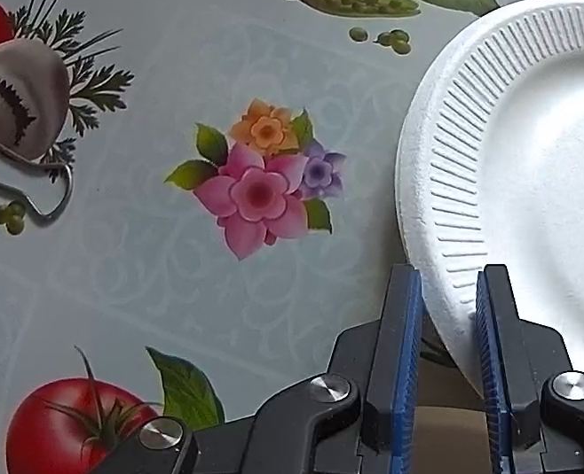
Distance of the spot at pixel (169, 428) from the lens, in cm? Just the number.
7.8

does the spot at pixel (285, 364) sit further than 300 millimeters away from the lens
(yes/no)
No.

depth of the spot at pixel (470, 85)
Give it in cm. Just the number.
13.4

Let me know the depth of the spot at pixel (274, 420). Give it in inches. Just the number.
3.1

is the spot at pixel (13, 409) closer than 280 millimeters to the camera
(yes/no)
Yes.

